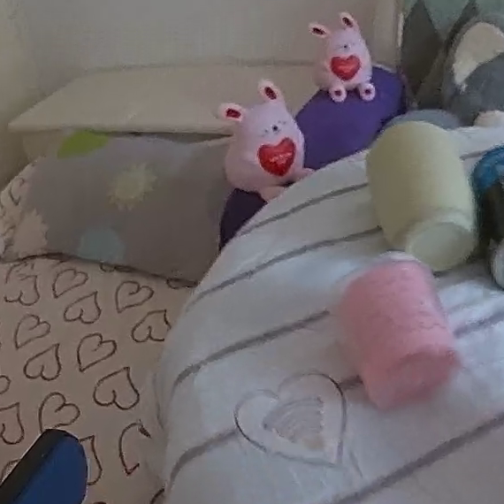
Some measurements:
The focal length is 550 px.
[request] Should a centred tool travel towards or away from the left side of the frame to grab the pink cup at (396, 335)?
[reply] Away from.
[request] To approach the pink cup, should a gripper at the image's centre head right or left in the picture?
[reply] Right.
